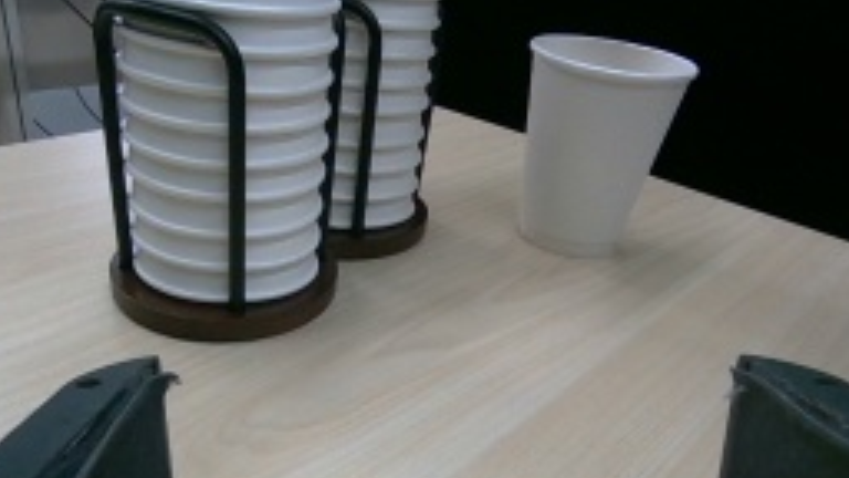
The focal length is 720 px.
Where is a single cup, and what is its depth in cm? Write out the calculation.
Location: (598, 144)
Edge pixels: (592, 258), (616, 40)
Size in the image = sqrt((616 - 592)^2 + (258 - 40)^2) = 219 px
Actual size: about 12.6 cm
Distance = focal length * actual size / size in the image = 720 * 12.6 / 219 = 41.4 cm
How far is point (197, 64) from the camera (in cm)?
25.4
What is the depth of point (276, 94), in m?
0.27
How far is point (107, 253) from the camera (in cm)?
35.7
